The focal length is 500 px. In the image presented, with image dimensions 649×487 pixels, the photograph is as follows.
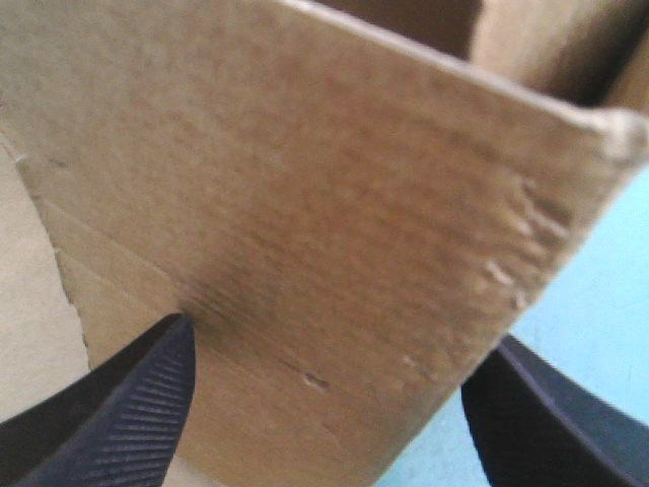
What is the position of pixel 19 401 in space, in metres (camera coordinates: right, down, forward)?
(-0.130, 0.078, 0.217)

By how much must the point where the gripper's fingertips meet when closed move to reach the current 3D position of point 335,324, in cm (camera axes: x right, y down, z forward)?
(0.1, -1.1, -2.0)

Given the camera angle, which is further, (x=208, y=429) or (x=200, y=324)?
(x=208, y=429)

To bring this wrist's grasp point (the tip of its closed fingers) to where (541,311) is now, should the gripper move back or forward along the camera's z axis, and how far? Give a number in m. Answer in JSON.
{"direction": "forward", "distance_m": 0.126}

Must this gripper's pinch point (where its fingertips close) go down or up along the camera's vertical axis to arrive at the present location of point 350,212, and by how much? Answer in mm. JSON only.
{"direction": "up", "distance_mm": 33}

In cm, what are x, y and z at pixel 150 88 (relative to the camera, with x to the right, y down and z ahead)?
(-3.1, -2.3, 8.9)

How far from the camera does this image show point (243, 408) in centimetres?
14.5

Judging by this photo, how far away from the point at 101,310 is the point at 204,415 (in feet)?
0.15

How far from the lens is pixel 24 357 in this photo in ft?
0.74

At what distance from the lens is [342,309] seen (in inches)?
3.89

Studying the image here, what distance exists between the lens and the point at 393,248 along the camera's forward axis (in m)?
0.08

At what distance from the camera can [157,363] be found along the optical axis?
0.320 feet

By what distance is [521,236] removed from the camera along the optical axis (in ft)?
0.24

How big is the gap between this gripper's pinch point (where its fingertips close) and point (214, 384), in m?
0.04

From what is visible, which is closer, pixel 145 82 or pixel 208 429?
pixel 145 82

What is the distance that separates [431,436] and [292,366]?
124mm

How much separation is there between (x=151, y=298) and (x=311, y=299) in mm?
54

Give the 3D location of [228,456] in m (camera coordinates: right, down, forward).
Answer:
(-0.033, 0.081, 0.174)

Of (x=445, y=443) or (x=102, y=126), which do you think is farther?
(x=445, y=443)

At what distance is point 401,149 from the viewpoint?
74mm

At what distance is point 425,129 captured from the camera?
0.07 m

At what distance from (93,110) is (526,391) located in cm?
9.7

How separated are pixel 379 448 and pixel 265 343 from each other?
3.8cm

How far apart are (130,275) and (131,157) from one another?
0.134ft

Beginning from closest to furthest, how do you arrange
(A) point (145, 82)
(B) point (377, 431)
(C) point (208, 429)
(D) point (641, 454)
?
(D) point (641, 454) < (A) point (145, 82) < (B) point (377, 431) < (C) point (208, 429)

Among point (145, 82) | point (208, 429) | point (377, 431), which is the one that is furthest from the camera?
point (208, 429)

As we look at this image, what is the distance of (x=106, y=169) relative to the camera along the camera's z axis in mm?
110
